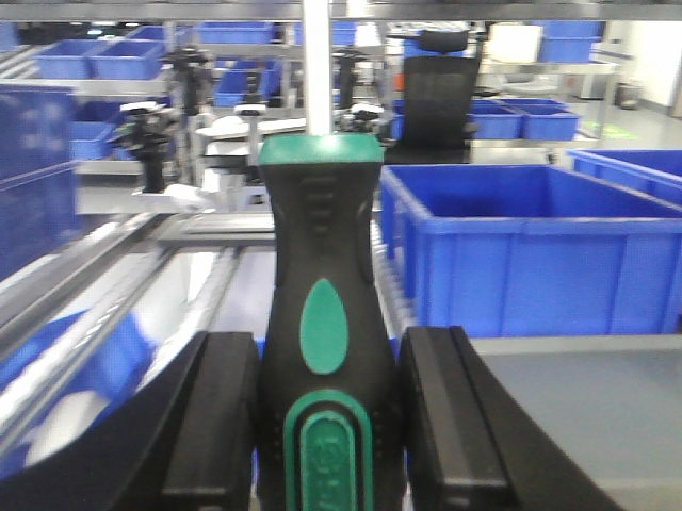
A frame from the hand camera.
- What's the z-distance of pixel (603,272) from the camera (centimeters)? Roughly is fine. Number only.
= 64
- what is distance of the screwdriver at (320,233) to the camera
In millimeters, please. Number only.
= 111
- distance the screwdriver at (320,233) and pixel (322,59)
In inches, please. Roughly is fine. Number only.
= 10
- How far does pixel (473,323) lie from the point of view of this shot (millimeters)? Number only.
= 655
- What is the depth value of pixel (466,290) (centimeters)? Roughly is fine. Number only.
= 64
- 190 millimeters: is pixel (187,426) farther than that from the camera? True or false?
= false
